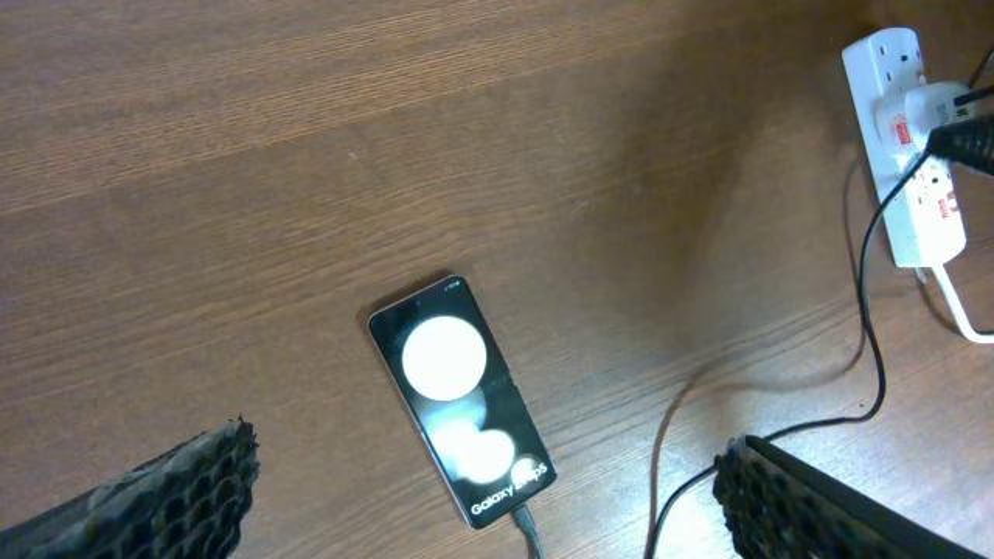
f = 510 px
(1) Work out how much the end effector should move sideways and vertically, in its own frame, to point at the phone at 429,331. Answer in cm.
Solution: It's 4.5 cm left and 10.4 cm down in the gripper's frame.
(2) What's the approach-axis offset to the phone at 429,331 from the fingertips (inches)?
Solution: 8.4 in.
